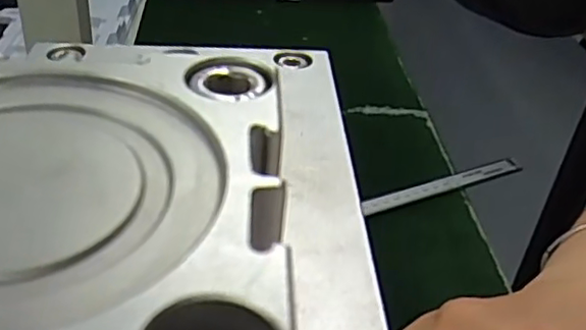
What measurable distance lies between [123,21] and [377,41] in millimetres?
301

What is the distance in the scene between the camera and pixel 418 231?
497 mm

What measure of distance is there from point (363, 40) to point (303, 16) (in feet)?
0.261

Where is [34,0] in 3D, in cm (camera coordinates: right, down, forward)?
(-17.7, -11.3, 43.5)

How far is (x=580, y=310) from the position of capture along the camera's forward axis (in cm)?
23.0

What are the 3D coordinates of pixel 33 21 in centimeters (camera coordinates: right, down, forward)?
(-18.1, -10.0, 44.3)

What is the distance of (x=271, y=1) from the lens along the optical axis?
83.3cm

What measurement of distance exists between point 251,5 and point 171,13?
10.0 centimetres

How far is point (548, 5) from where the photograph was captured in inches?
24.12

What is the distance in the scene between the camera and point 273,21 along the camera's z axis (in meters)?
0.809

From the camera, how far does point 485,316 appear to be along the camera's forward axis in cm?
21.1

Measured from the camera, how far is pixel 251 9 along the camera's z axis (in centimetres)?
81.5

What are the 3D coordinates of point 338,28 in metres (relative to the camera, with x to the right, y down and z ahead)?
(0.054, -0.166, 0.803)

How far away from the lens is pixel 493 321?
0.208 m

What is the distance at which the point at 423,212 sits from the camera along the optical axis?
0.518 meters
